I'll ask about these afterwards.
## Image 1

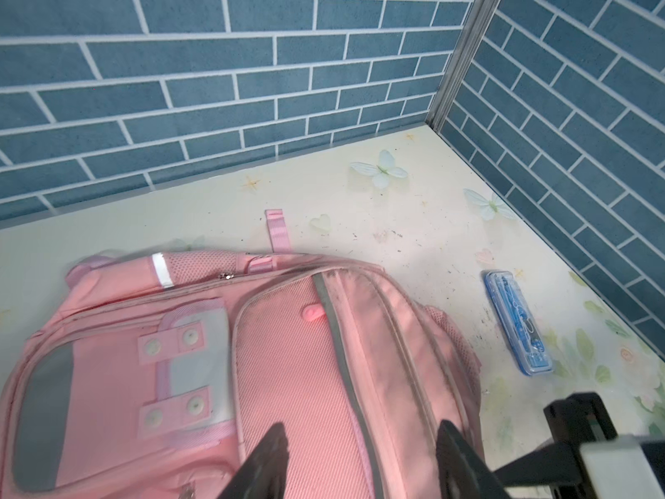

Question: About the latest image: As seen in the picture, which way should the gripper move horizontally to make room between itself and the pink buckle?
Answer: Right.

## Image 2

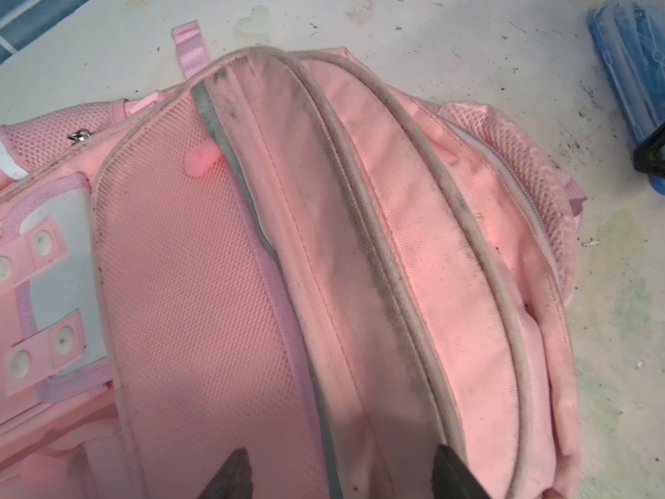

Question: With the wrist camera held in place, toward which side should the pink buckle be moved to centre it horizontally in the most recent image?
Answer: Right.

